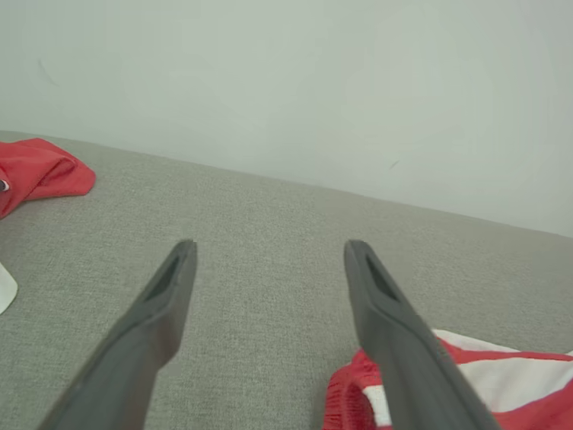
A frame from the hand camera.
Input: Which of pixel (104, 94) and pixel (517, 127) is at the greater distance from the camera?
[A] pixel (517, 127)
[B] pixel (104, 94)
Output: A
Input: What's the camera depth reading for pixel (536, 119)?
[A] 660 mm
[B] 339 mm
[C] 1286 mm
[D] 2506 mm
Output: A
Input: Pick the nearer of pixel (83, 210) and pixel (316, 7).
[A] pixel (316, 7)
[B] pixel (83, 210)
Output: B
